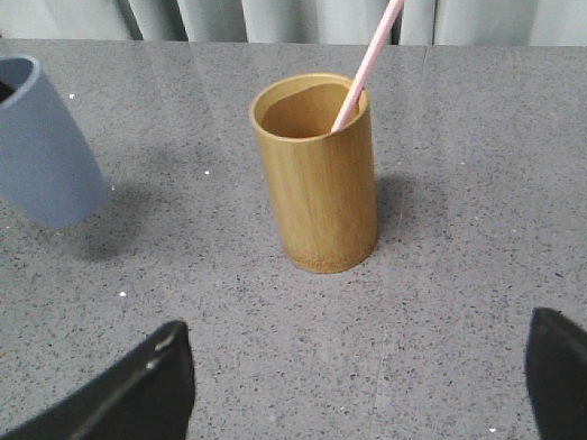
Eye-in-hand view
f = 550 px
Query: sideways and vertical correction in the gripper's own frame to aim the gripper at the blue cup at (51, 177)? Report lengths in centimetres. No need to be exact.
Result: Left by 21 centimetres / down by 4 centimetres
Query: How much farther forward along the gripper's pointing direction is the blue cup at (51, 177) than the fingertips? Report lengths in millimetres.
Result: 252 millimetres
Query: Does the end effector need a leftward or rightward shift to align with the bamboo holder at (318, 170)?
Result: Left
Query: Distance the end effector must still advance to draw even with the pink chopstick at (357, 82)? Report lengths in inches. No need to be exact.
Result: 11 inches
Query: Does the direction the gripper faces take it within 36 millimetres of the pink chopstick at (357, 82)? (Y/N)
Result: Y
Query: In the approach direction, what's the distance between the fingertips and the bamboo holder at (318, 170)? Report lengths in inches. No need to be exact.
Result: 9 inches
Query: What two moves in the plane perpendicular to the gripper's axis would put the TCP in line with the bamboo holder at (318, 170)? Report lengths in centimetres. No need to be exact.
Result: Left by 3 centimetres / down by 3 centimetres
